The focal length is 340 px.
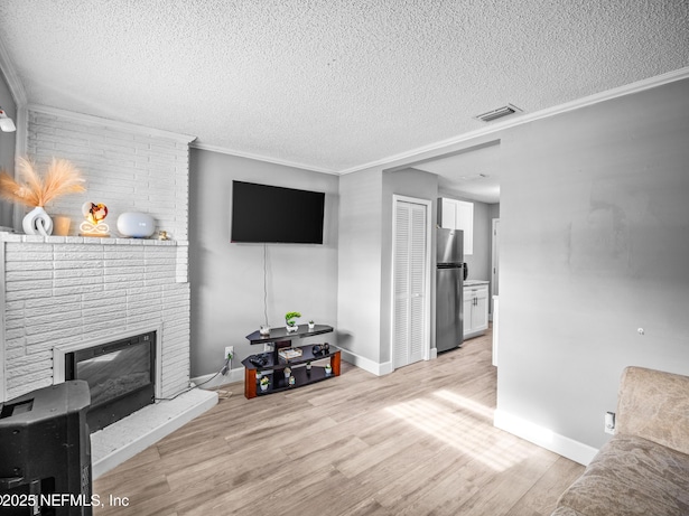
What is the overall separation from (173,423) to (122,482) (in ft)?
1.97

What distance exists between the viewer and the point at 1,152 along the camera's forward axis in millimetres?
2101

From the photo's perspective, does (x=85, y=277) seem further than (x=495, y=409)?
No

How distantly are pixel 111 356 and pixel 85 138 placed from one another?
5.68 ft

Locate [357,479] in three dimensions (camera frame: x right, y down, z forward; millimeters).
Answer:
(85, 1378, 2099)

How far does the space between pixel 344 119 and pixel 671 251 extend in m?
2.31

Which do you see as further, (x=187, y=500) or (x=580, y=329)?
(x=580, y=329)

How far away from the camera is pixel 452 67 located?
191cm

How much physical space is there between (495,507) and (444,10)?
2.53 m

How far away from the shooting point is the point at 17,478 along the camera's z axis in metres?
1.12

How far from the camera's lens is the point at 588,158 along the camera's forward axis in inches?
87.8

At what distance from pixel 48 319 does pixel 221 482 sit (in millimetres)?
1568

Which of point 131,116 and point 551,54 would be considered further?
point 131,116

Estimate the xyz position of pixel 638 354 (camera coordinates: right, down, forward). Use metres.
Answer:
(1.80, 0.59, 2.04)

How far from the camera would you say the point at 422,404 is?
3.15 meters

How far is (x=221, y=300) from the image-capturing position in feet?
11.7

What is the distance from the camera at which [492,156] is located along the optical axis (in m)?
3.63

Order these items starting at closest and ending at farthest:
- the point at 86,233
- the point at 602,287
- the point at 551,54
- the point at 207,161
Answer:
the point at 551,54
the point at 602,287
the point at 86,233
the point at 207,161

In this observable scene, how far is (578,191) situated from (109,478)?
11.6ft

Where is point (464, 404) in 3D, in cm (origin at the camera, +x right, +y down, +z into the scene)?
(113, 138, 315)

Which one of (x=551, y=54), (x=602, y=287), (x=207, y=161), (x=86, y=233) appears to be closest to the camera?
(x=551, y=54)

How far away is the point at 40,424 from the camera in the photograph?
3.72 feet

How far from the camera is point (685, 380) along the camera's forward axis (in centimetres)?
167
